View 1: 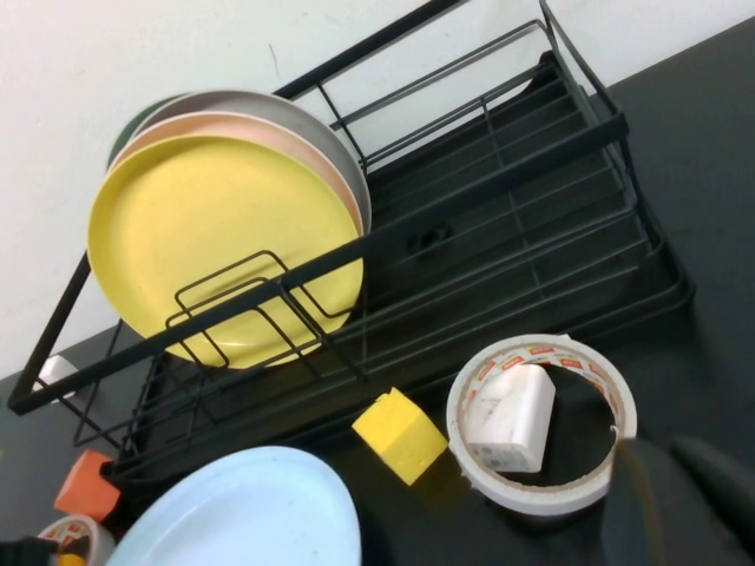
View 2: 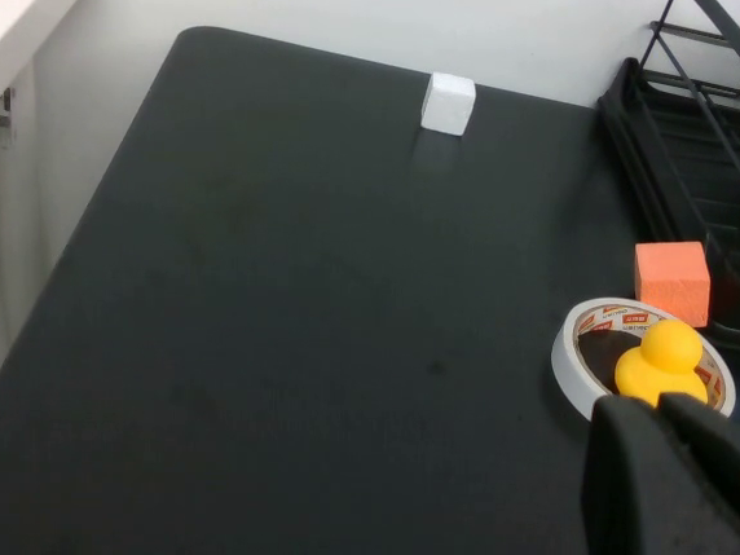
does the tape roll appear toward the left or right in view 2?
Right
